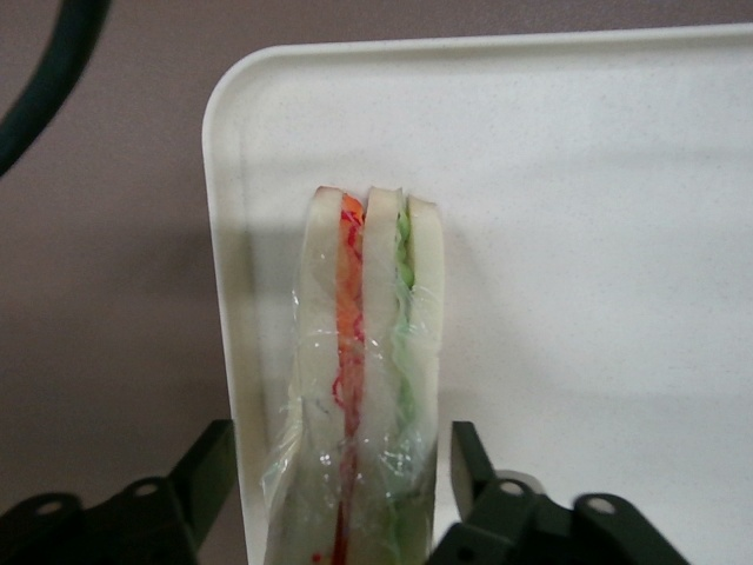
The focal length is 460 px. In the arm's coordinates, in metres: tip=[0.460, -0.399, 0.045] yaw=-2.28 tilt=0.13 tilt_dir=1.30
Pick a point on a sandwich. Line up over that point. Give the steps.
Sandwich: pixel (367, 387)
Spot straight below the gripper: (345, 434)
Gap right in the picture ≈ 0.010 m
Gap up in the picture ≈ 0.025 m
Picture right, in the arm's axes = (cos(yaw), sin(yaw)) = (cos(-2.28), sin(-2.28)) = (-0.651, -0.759)
Picture up, in the arm's axes = (-sin(yaw), cos(yaw)) = (0.759, -0.651)
Move = gap right * picture right + gap up * picture up = 0.010 * (-0.651, -0.759) + 0.025 * (0.759, -0.651) = (0.012, -0.024) m
New position = tip + move = (0.460, -0.399) + (0.012, -0.024) = (0.472, -0.423) m
Length of the move = sqrt(0.012^2 + (-0.024)^2) = 0.027 m
Lined up to begin with (within 0.02 m)? 0.027 >= 0.02, so no
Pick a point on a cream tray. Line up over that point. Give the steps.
Cream tray: pixel (588, 237)
Spot straight below the gripper: (345, 434)
Gap right in the picture ≈ 0.091 m
Gap up in the picture ≈ 0.068 m
Picture right, in the arm's axes = (cos(yaw), sin(yaw)) = (cos(-2.28), sin(-2.28)) = (-0.651, -0.759)
Picture up, in the arm's axes = (-sin(yaw), cos(yaw)) = (0.759, -0.651)
Move = gap right * picture right + gap up * picture up = 0.091 * (-0.651, -0.759) + 0.068 * (0.759, -0.651) = (-0.008, -0.113) m
New position = tip + move = (0.460, -0.399) + (-0.008, -0.113) = (0.452, -0.512) m
Length of the move = sqrt((-0.008)^2 + (-0.113)^2) = 0.113 m
Lined up to begin with (within 0.02 m)? 0.113 >= 0.02, so no
